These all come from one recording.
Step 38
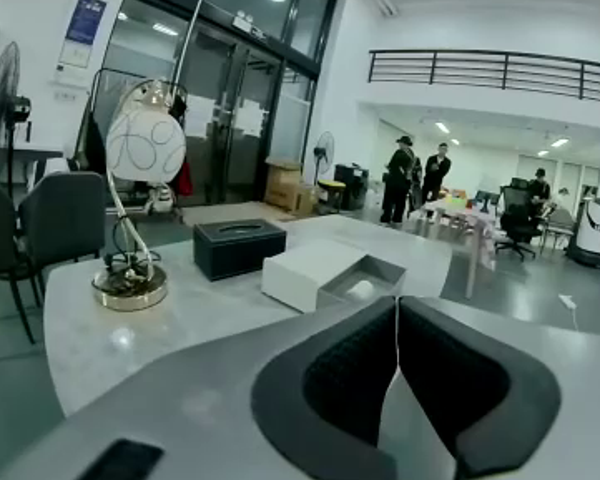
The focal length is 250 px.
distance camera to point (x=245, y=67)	327 cm
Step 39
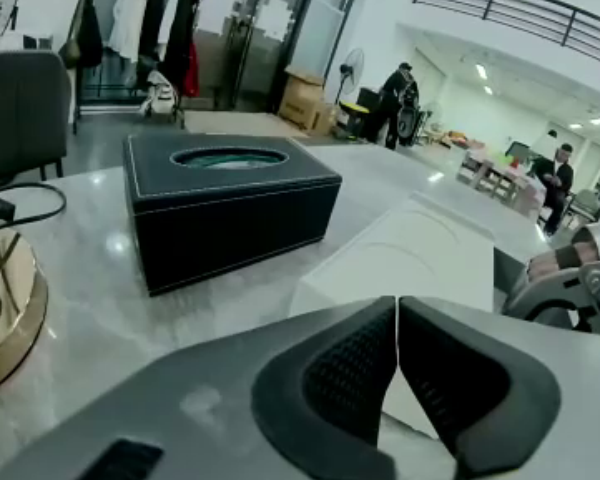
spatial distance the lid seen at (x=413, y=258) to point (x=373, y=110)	415 cm
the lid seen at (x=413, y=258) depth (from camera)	21 cm
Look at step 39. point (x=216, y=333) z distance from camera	21 cm
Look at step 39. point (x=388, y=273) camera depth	19 cm
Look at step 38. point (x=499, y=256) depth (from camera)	273 cm
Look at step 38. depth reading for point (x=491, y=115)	328 cm
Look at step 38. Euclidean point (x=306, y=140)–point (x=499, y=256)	390 cm
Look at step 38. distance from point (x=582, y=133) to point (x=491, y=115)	190 cm
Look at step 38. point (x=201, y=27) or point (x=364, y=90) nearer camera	Point (x=201, y=27)
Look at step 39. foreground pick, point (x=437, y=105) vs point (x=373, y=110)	Point (x=373, y=110)
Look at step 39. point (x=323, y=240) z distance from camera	33 cm
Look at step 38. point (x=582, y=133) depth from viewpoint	235 cm
